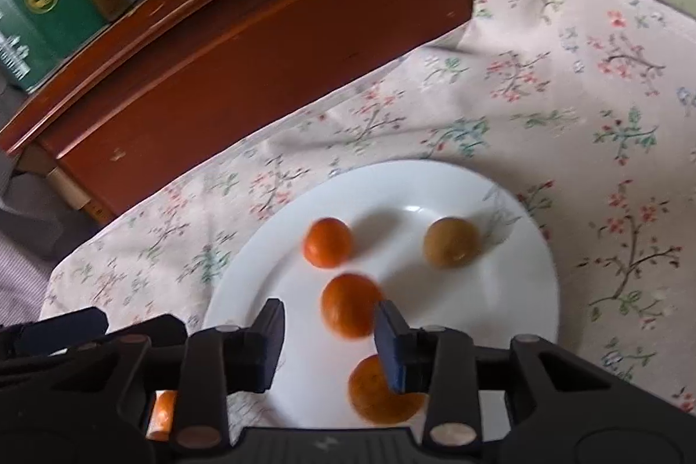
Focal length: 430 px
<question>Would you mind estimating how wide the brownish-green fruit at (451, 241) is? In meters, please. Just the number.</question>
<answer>0.029</answer>
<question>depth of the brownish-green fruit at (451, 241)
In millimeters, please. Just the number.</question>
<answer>207</answer>
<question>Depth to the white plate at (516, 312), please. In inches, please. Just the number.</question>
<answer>7.2</answer>
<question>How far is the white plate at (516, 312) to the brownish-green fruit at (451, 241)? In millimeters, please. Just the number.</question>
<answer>48</answer>
